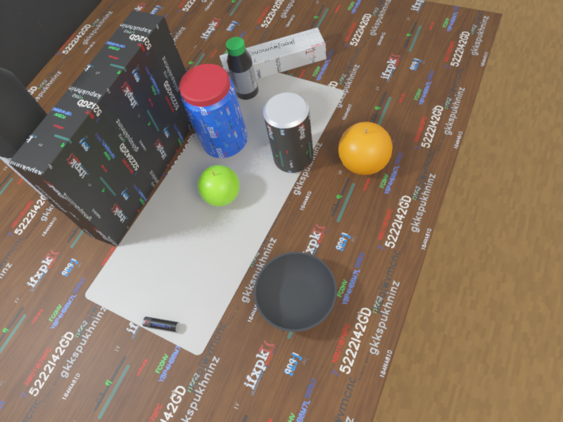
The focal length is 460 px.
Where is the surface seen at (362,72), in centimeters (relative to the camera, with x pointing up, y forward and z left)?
(25.2, 83.5, -14.7)

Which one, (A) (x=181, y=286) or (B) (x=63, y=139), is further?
(A) (x=181, y=286)

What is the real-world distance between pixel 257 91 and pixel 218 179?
234mm

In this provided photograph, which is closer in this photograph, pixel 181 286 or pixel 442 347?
pixel 181 286

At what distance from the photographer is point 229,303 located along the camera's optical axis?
65.1 centimetres

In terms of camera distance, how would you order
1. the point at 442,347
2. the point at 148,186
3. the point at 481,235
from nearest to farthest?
the point at 148,186 → the point at 442,347 → the point at 481,235

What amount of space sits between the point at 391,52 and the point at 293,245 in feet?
1.396

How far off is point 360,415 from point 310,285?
176 mm

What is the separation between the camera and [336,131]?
77.6cm

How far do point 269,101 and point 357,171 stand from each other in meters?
0.166

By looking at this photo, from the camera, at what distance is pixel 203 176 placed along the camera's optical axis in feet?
2.280

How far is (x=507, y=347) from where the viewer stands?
119.5 cm

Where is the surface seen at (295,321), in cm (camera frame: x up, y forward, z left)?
(-14.9, 62.0, -1.8)

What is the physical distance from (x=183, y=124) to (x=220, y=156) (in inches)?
3.60

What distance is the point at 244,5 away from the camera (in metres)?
0.966

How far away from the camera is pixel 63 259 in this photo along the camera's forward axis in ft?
2.357

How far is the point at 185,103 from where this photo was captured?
0.678m

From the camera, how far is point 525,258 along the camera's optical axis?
51.32 inches

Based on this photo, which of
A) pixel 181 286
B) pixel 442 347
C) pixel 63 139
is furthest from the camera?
pixel 442 347

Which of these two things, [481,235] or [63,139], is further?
[481,235]

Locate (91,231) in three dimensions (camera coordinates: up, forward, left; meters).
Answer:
(-0.030, 0.691, 0.285)

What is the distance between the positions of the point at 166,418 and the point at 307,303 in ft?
0.764

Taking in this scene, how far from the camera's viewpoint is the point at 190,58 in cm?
90.7
